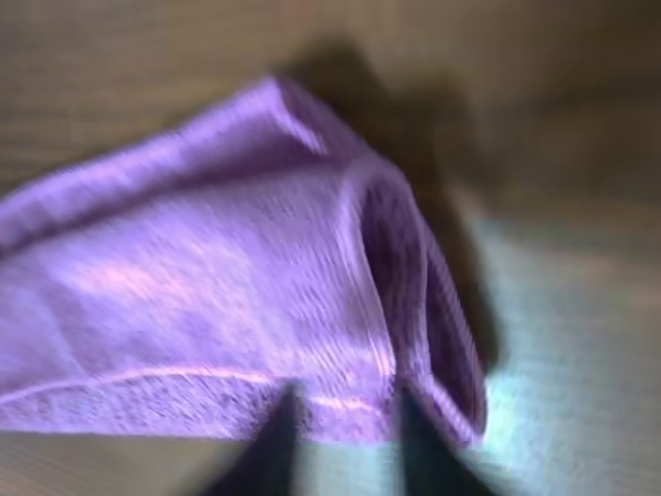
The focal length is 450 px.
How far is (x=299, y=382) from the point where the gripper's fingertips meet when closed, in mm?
51

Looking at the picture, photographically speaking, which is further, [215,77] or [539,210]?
[215,77]

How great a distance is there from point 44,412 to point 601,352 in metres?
0.245

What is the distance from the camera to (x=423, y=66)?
0.395 feet

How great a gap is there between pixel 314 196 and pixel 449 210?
4.0cm

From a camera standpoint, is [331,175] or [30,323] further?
[30,323]

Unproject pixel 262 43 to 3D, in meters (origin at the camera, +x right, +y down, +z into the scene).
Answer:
(-0.021, -0.064, 0.139)

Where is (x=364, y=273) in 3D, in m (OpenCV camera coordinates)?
(0.009, 0.007, 0.117)

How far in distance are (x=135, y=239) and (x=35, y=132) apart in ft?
0.286

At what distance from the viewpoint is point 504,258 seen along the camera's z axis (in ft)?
0.414

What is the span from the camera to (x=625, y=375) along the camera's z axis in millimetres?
121

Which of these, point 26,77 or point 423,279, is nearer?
point 423,279

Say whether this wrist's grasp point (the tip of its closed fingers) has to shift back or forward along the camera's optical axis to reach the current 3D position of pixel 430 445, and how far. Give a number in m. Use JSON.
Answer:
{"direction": "back", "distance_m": 0.030}

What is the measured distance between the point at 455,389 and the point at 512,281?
0.117ft

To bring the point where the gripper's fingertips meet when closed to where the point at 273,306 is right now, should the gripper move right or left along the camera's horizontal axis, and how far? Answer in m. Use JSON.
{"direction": "left", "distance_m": 0.020}

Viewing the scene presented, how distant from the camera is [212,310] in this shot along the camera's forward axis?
0.153 m

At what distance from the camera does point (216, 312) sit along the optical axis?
152mm

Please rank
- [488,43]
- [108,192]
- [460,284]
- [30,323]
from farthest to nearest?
[30,323]
[108,192]
[460,284]
[488,43]

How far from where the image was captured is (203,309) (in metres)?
0.155

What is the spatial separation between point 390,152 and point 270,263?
48 mm

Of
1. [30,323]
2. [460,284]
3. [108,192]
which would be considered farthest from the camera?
[30,323]

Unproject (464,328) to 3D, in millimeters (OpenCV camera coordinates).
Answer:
(39, 24, 130)

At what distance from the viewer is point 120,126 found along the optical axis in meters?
0.175

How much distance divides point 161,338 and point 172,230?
4.7 cm

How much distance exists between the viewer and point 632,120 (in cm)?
10.4

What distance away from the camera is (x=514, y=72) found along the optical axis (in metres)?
0.111

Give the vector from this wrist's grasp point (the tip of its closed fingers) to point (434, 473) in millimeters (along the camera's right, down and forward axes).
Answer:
(12, -3, -34)
